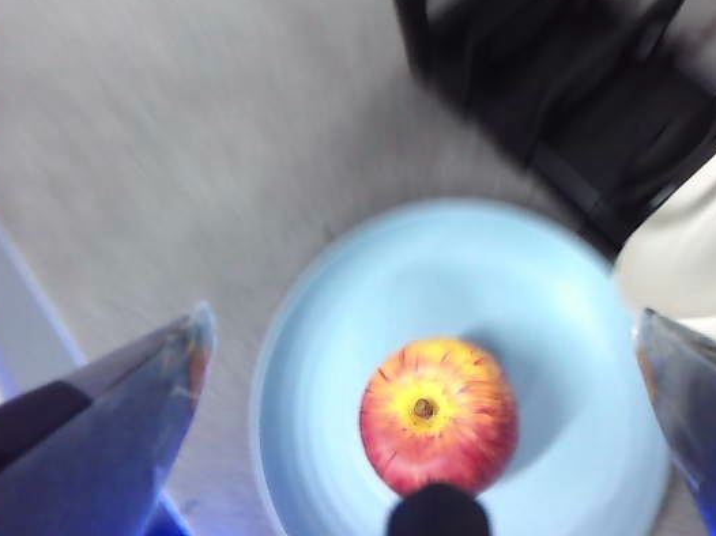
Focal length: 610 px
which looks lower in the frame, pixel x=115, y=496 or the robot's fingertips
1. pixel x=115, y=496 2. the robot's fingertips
1
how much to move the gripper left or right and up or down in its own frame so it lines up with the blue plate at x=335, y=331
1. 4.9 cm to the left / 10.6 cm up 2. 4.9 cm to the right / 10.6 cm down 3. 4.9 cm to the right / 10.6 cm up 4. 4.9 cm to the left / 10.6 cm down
4
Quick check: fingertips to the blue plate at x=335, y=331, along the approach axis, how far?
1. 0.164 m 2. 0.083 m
1
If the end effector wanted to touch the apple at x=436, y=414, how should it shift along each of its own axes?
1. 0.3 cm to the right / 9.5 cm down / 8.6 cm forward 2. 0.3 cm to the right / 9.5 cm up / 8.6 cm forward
1
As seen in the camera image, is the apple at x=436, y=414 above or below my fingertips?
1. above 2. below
2
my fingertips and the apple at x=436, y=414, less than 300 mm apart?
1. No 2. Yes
2
